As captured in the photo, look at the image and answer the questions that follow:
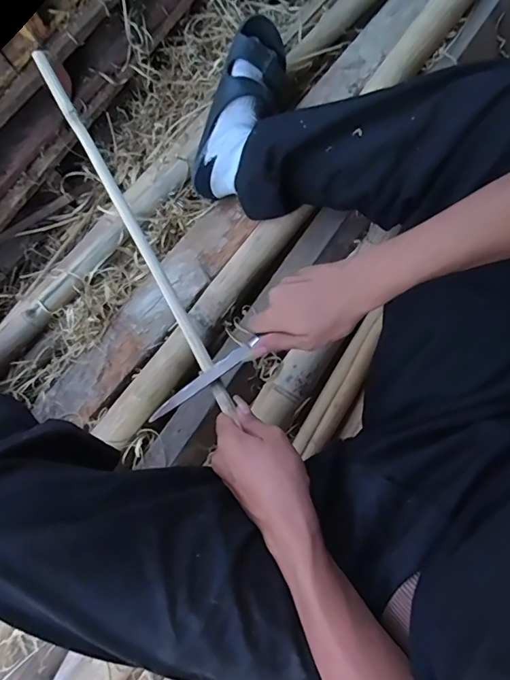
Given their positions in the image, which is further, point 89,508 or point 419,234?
point 419,234

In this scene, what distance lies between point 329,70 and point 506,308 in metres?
0.573

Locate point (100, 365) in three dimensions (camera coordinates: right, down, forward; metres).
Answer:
(-0.234, 0.039, 0.683)

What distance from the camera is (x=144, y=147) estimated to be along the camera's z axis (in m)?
0.964

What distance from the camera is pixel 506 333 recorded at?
1.382 ft

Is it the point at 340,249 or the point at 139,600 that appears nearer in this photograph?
the point at 139,600

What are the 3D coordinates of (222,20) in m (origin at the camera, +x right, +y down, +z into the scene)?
(-0.071, -0.693, 0.973)

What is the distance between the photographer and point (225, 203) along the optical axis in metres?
0.721

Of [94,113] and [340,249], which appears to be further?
[94,113]

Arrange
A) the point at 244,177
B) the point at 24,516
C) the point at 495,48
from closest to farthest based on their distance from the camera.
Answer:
the point at 24,516 < the point at 244,177 < the point at 495,48

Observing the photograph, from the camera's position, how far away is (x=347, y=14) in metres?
0.757

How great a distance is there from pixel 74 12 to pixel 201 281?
1.857ft

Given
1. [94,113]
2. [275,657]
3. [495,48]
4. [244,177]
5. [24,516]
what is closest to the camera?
[24,516]

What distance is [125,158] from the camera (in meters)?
0.972

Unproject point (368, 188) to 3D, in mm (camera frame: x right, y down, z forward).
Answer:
(126, -170, 502)

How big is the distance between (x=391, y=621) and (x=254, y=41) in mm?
749

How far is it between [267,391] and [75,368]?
0.325 m

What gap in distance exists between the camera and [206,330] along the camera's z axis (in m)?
0.624

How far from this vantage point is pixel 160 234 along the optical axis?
0.734m

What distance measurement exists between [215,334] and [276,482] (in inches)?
11.64

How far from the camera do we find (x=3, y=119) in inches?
30.74

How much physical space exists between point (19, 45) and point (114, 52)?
0.610 ft

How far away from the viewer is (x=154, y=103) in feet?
3.221
